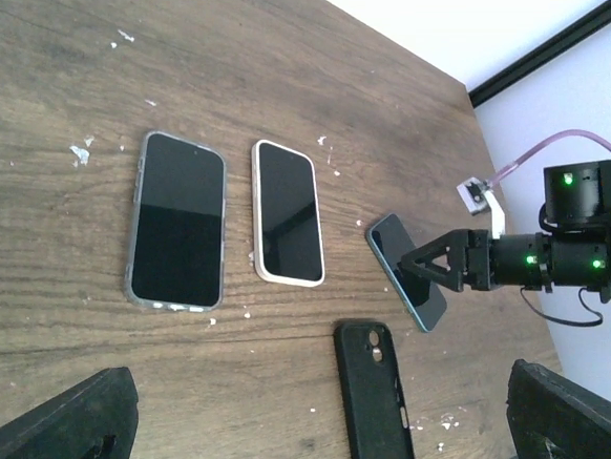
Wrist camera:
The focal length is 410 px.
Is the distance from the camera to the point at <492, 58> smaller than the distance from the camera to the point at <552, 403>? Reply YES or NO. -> NO
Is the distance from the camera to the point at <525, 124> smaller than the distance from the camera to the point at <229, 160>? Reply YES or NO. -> NO
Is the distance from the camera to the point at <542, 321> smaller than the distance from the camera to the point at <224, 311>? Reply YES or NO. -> NO
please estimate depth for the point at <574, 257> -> 391 millimetres
